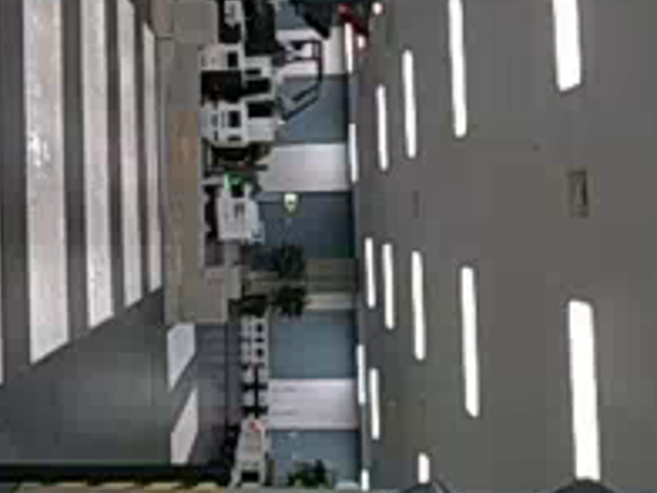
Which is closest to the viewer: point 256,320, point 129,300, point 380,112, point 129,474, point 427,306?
point 129,474

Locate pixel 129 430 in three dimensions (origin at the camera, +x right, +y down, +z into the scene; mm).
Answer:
(-1386, 1278, 4979)

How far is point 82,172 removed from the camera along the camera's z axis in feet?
12.665

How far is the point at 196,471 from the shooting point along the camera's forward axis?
8.645 ft

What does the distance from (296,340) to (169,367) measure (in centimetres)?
793.6

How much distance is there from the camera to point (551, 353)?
4.803 meters

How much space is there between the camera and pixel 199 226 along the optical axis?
7.440 meters

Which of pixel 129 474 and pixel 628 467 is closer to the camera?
pixel 129 474

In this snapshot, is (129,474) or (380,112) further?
(380,112)

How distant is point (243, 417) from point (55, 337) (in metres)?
10.942

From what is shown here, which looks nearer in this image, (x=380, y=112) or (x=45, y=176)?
(x=45, y=176)

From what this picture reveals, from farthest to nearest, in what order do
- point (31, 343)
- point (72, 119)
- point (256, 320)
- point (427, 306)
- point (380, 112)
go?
point (256, 320), point (380, 112), point (427, 306), point (72, 119), point (31, 343)

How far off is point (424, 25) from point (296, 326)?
7.904 m

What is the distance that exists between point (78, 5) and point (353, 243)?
1096.1cm

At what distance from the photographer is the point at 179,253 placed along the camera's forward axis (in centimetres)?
680.2

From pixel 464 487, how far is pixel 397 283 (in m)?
3.668

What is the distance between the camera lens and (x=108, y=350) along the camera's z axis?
4.416 metres

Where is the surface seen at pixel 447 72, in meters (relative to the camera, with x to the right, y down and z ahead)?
(1.078, -1.640, 7.006)

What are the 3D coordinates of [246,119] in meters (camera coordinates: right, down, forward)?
(-1.084, -1.657, 9.358)

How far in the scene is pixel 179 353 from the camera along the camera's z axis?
24.020ft

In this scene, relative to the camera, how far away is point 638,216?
11.742 feet

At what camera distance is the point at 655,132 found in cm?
339.8

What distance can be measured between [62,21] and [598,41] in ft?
8.919
